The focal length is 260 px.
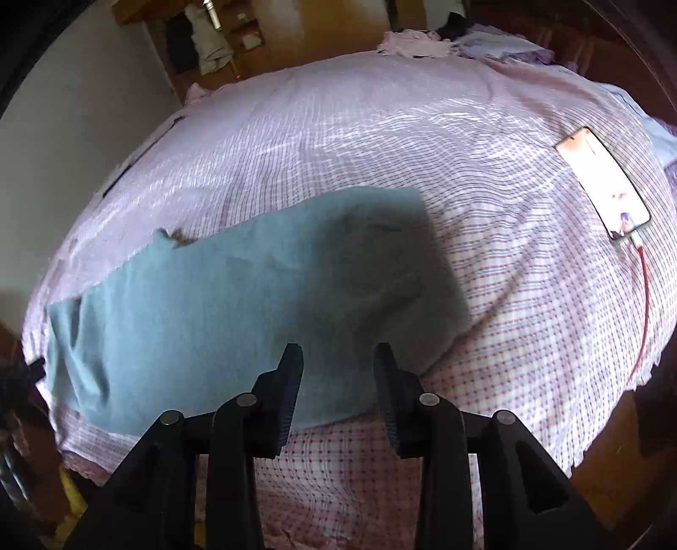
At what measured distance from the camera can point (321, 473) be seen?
11.6 cm

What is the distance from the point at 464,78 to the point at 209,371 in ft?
2.292

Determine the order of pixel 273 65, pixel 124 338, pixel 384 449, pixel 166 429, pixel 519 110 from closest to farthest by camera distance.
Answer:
pixel 166 429, pixel 384 449, pixel 124 338, pixel 519 110, pixel 273 65

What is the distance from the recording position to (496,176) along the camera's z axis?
213 mm

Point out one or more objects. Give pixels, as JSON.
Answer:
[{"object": "red charging cable", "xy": [645, 305]}, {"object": "white rectangular phone", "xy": [603, 182]}]

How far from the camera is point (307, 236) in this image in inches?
7.90

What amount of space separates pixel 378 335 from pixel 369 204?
0.344 feet

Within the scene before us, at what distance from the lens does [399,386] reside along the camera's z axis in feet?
0.268

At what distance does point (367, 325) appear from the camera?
0.507ft

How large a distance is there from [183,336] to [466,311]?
21.2 centimetres

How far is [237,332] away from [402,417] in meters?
0.138

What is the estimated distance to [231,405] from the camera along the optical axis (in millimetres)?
70

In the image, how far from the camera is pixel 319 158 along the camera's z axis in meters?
0.284

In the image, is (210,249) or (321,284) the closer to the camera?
(321,284)

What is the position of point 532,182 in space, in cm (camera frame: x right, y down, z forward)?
(19.7, -10.2, 19.7)

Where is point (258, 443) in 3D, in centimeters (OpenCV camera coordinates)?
(-2.3, 4.6, 6.1)

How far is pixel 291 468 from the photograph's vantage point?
0.123 meters

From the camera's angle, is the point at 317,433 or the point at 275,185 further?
the point at 275,185
